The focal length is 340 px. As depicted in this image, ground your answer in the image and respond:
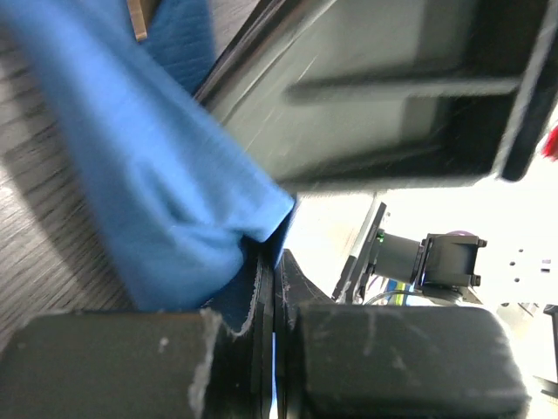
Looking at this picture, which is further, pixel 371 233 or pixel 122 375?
pixel 371 233

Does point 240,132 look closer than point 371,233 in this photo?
Yes

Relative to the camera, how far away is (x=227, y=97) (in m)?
0.065

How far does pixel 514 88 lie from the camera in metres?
0.071

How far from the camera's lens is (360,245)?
0.421 metres

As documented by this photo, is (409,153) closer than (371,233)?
Yes

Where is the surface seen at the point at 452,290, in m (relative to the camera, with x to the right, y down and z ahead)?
(0.210, 0.096, 0.414)

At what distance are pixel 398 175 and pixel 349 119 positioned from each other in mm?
19

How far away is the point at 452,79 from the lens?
2.81 inches

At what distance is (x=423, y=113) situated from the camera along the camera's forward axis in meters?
0.080

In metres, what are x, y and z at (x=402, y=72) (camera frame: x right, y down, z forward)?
(0.026, -0.029, 0.072)

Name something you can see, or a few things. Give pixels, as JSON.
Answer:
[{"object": "napkin", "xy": [166, 201]}]

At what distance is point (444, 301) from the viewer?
1.375 feet

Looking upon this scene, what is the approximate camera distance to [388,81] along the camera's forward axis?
7.0 centimetres

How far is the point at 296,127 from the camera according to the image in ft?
0.237

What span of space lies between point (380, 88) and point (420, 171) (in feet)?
0.081

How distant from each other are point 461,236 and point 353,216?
16.6 cm
